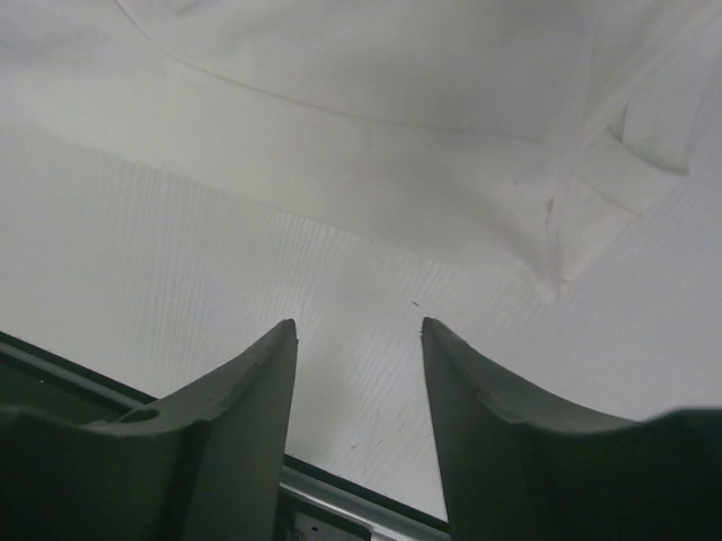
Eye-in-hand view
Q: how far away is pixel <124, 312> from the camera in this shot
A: About 0.330 metres from the camera.
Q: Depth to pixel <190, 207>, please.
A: Depth: 0.276 metres.
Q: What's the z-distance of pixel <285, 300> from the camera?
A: Depth: 0.298 metres.
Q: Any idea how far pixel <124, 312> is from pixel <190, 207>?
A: Somewhere around 0.116 metres.
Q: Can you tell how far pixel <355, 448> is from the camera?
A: Around 0.344 metres.
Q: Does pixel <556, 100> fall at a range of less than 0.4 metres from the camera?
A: Yes
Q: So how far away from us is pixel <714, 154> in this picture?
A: 0.200 metres.
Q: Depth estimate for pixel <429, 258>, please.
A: About 0.262 metres.
